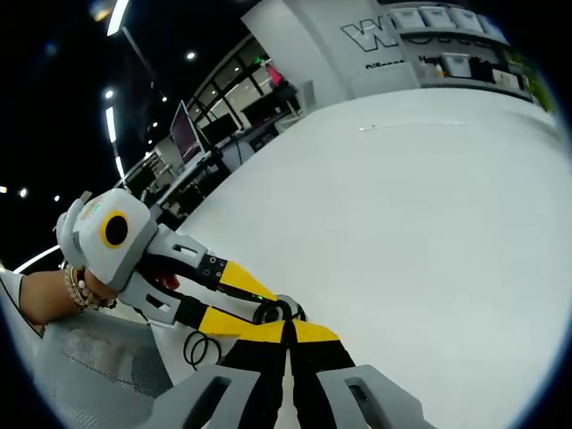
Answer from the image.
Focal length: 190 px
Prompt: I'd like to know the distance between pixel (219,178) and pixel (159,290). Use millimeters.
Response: around 2426 millimeters

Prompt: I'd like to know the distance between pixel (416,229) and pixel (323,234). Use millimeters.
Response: around 98 millimeters

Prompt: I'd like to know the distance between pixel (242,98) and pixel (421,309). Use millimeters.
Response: around 4136 millimeters

